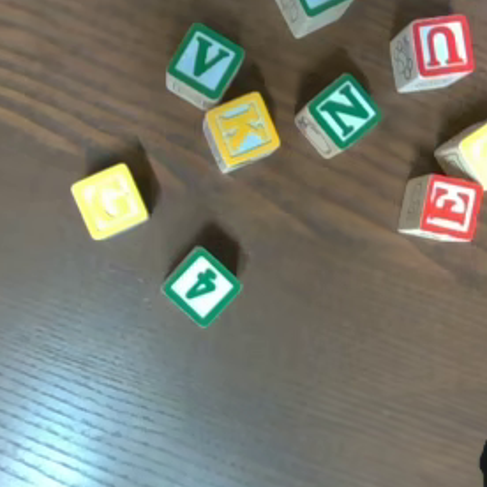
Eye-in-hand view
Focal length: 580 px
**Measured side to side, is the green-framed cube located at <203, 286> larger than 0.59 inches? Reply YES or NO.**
YES

